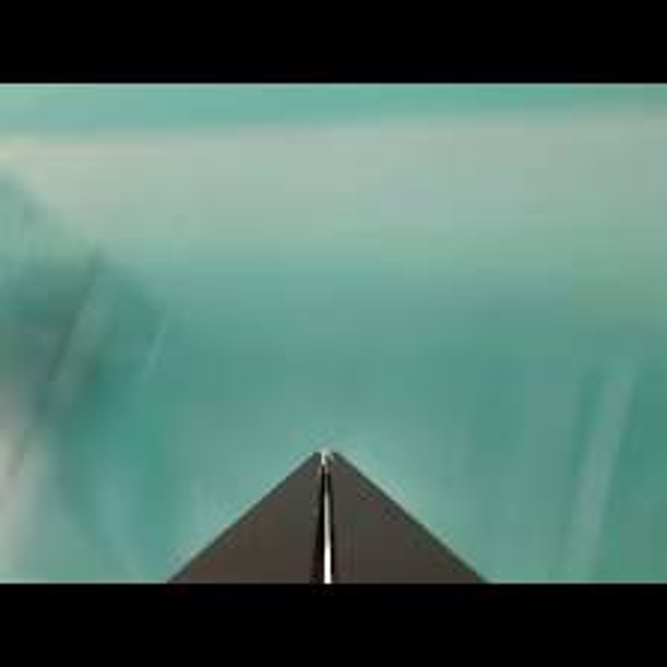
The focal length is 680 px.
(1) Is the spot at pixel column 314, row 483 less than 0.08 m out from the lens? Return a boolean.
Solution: false
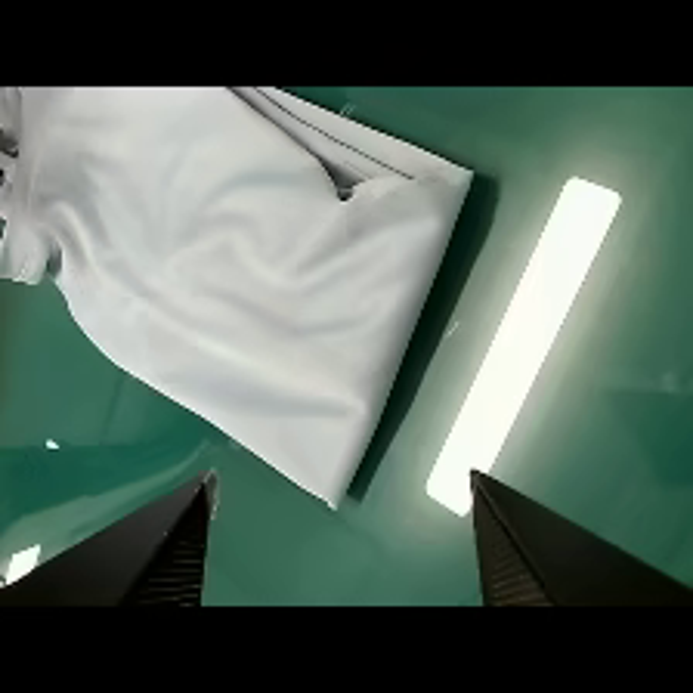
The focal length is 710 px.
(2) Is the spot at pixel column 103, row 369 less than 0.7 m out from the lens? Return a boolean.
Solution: true
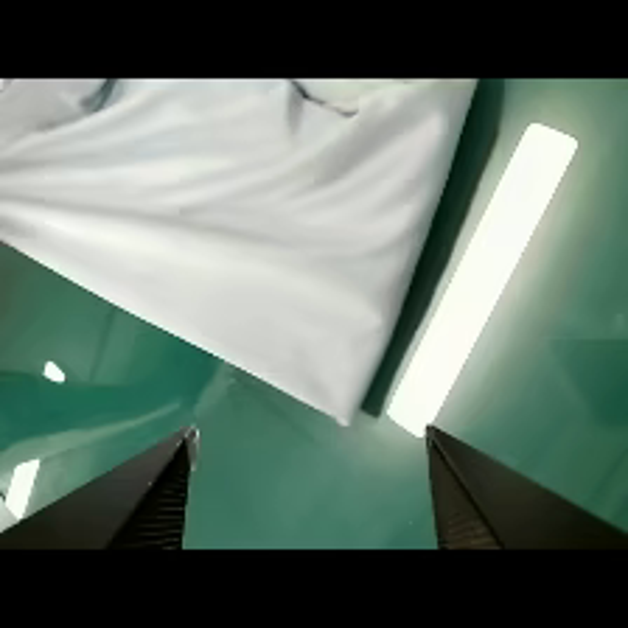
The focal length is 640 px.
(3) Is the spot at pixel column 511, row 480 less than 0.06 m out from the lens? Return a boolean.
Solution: false
